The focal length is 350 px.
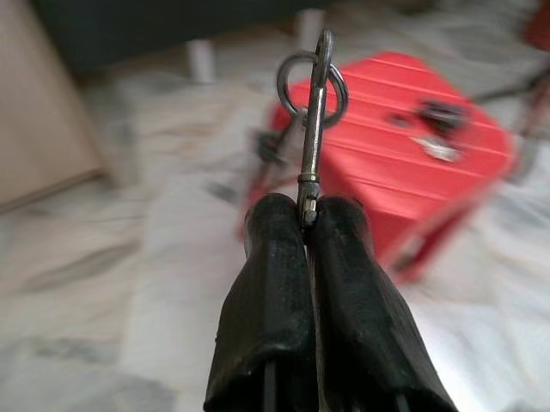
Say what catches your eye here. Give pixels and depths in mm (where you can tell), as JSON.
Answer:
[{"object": "metal clip", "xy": [311, 129], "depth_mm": 97}, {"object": "split ring", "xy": [311, 79]}]

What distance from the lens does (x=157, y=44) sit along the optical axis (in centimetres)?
85.6

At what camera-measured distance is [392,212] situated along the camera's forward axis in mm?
400

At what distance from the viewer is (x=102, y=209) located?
0.877 metres

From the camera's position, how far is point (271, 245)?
0.239 feet

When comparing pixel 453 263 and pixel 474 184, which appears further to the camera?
pixel 453 263

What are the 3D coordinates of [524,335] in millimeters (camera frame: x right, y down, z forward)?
(567, 292, 796)

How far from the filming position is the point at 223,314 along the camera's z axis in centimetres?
6.8

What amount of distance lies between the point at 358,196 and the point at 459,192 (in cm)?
12.9

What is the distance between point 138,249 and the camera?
2.739 feet

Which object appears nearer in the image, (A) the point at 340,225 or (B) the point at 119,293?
(A) the point at 340,225

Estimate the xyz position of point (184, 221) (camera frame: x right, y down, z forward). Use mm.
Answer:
(-233, 33, 875)

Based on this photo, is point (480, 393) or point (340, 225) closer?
point (340, 225)

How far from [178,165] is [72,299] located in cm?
41.4

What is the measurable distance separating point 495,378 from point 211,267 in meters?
0.665

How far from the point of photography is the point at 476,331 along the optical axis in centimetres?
79.0

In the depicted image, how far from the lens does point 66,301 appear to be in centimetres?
77.9

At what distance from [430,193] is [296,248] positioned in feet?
1.287
